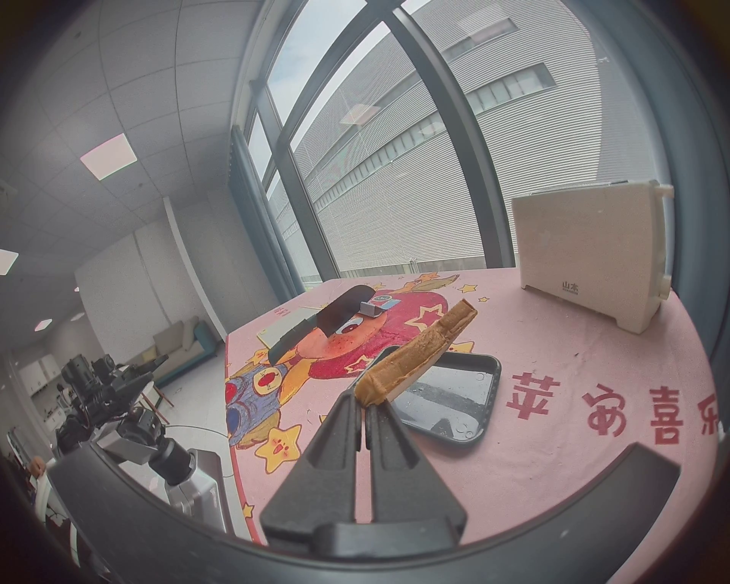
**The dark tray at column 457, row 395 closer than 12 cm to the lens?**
nope

